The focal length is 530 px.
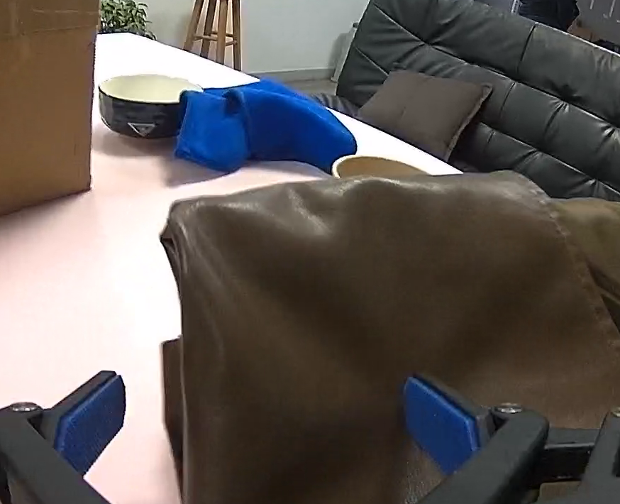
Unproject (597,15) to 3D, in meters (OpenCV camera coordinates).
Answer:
(3.281, -2.622, 4.944)

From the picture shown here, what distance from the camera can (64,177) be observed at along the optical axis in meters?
0.399

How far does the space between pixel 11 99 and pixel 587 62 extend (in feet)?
5.388

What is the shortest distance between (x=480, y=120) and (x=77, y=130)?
154.3cm

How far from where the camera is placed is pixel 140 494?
0.675ft

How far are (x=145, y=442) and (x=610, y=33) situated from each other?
6.298 m

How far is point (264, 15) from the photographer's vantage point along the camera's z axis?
332.5cm

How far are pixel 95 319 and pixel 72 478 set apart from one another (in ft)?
0.788

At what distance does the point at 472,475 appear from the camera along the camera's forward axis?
0.077m

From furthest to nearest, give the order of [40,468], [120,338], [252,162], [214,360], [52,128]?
[252,162] > [52,128] > [120,338] > [214,360] > [40,468]

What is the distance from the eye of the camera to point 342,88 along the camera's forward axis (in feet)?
6.305

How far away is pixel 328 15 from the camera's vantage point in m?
3.722

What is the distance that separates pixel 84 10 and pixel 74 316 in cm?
22.4

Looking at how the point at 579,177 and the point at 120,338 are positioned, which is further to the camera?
the point at 579,177

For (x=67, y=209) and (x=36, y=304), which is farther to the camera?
(x=67, y=209)

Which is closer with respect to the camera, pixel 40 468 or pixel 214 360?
pixel 40 468

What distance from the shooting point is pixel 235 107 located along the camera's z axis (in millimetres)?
487

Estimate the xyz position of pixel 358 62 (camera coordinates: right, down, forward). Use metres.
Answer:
(0.188, -0.703, 1.897)

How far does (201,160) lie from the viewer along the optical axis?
18.74 inches

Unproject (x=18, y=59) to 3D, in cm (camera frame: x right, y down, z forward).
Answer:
(-20.3, -13.7, 31.8)

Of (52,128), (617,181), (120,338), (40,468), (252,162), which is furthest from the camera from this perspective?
(617,181)

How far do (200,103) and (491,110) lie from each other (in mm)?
1421

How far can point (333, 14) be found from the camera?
376.7 cm
